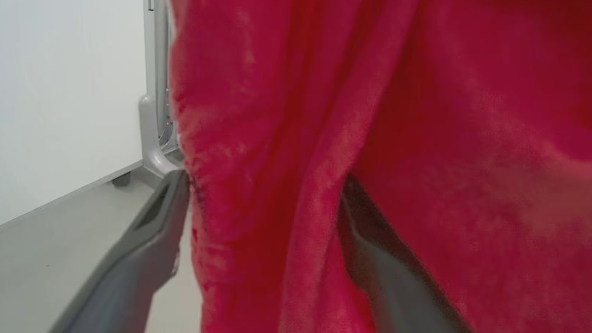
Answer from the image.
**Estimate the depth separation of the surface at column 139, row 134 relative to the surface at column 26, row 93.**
0.262 m farther.

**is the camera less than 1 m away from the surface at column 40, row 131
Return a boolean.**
True

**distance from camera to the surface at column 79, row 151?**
I'd say 0.666 m.

